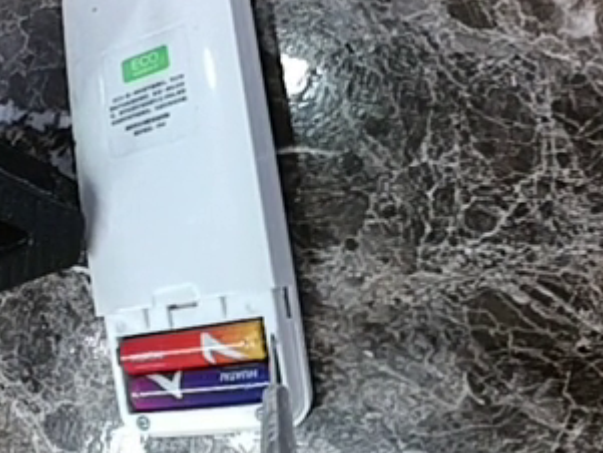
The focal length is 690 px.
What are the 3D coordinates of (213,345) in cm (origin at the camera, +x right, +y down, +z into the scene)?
(-2.2, 3.0, 17.0)

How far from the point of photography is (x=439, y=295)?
0.543ft

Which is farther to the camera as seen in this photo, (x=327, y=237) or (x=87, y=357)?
(x=87, y=357)

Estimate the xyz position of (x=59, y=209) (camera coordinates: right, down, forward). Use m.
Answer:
(-0.063, -0.005, 0.170)

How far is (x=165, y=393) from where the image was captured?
174 mm

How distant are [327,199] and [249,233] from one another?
0.023 metres

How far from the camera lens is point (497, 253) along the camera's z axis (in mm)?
161

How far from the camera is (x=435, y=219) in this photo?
0.167 metres

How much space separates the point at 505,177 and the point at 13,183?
0.397ft

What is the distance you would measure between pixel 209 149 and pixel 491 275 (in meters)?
0.076

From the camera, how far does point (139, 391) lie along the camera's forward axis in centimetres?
17.7

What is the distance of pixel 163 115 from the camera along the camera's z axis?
17.6cm

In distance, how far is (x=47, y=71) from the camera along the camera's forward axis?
0.213 m

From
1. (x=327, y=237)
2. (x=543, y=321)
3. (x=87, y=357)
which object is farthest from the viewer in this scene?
(x=87, y=357)

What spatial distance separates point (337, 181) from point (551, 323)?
0.065 metres

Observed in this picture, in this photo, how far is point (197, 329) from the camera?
6.75 inches

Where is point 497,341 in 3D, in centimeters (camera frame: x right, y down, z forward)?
(4.8, 2.7, 16.0)

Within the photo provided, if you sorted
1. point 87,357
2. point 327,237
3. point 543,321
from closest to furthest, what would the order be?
point 543,321, point 327,237, point 87,357

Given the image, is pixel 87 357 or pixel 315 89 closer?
pixel 315 89

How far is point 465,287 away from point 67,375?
125 mm

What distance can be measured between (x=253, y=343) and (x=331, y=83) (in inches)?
2.77

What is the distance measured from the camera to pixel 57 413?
205 mm
